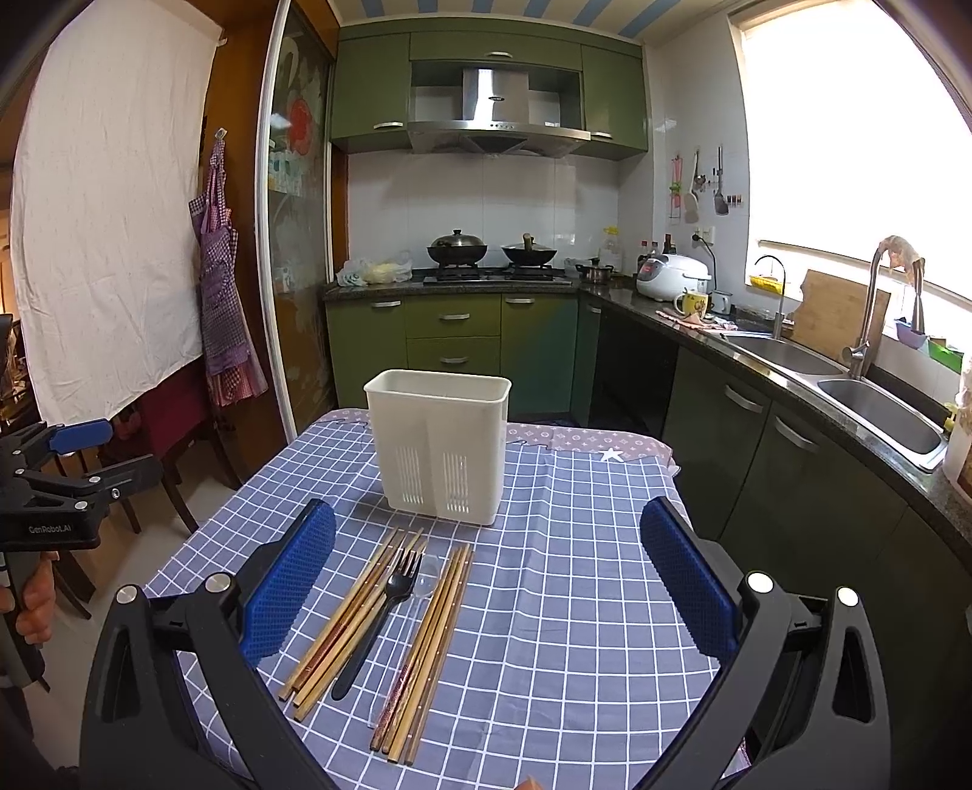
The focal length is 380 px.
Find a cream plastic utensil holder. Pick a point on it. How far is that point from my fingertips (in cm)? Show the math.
Where the fingertips would meet: at (486, 504), depth ≈ 12.9 cm
Cream plastic utensil holder: at (440, 444), depth ≈ 36.7 cm
Ahead = object depth - fingertip depth = 36.7 - 12.9 = 23.8 cm
Right of the fingertips ≈ -4.3 cm
Down from the fingertips ≈ 0.7 cm
Distance = √(ahead² + right² + down²) = √(23.8² + (-4.3)² + 0.7²) = 24.2 cm
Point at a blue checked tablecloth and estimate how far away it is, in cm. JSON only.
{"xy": [576, 582], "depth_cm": 32.7}
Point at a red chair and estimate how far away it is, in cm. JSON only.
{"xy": [164, 436], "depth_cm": 99.9}
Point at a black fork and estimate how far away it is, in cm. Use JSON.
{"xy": [383, 615], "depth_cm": 29.1}
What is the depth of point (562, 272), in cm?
206.4
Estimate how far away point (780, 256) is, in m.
1.020
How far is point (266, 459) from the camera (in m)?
1.417
